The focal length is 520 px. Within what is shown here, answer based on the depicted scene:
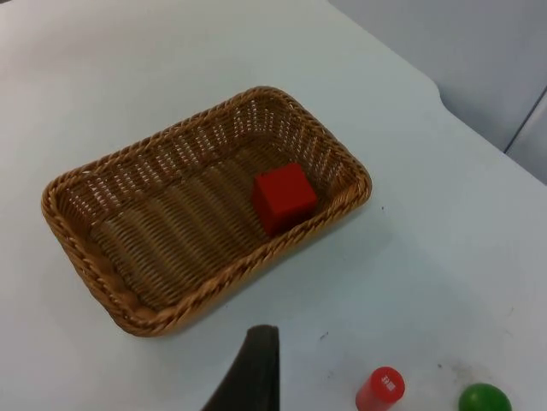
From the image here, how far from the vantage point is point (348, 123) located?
0.671 m

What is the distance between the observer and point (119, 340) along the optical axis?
0.486m

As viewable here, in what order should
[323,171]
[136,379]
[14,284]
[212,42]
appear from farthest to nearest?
[212,42] > [323,171] > [14,284] > [136,379]

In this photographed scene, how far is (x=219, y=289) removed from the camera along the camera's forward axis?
462mm

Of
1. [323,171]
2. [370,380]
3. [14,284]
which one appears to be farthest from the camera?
[323,171]

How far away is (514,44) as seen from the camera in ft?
1.994

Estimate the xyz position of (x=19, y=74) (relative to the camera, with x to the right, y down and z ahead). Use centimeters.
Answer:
(-32.1, -18.5, 66.7)

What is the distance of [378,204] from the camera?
1.978ft

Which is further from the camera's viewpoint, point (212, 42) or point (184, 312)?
point (212, 42)

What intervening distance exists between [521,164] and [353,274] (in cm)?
30.9

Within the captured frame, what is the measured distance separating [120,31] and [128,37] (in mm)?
17

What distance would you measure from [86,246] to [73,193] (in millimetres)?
60

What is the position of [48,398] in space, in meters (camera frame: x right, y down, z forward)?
(-0.193, 0.154, 0.452)

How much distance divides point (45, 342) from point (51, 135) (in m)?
0.256

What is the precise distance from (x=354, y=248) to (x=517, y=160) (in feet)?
0.941

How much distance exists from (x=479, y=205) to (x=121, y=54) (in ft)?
1.637

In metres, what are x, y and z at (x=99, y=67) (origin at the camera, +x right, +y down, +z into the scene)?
(-0.226, -0.200, 0.687)

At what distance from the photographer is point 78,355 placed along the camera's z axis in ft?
1.560

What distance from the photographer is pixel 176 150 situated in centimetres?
56.2

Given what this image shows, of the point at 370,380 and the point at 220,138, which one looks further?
the point at 220,138

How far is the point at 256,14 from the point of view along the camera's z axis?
2.564ft

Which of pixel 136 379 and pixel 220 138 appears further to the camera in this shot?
pixel 220 138

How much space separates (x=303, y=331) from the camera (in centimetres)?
50.6
